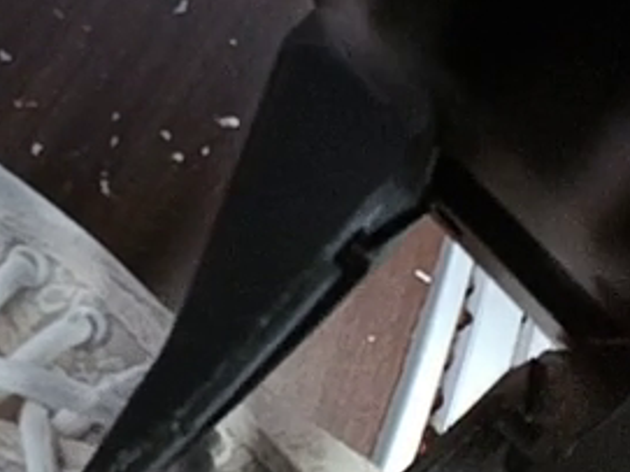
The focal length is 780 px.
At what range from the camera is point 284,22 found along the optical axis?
0.264 m

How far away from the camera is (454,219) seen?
128 mm

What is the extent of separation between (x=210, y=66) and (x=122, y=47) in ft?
0.098

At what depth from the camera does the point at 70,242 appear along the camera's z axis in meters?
0.150

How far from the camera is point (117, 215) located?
0.209m

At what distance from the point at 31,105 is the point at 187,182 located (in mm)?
50

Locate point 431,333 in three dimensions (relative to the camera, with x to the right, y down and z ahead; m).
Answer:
(0.040, 0.033, 0.263)

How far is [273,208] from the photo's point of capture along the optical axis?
94mm

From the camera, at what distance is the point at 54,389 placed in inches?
5.08

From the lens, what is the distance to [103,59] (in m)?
0.219

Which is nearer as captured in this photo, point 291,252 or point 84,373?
point 291,252

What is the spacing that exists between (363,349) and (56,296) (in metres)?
0.125

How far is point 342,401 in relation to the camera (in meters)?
0.236

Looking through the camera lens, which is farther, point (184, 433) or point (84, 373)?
point (84, 373)

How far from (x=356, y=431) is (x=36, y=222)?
12.8 cm

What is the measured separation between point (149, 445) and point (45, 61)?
140 mm

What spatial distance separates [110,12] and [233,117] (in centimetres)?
5.0

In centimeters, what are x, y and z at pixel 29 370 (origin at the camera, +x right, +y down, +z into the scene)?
(-4.9, 2.4, 12.8)

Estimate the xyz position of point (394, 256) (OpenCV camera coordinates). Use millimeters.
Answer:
(26, 7, 262)

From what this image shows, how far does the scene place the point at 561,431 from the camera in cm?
9.2
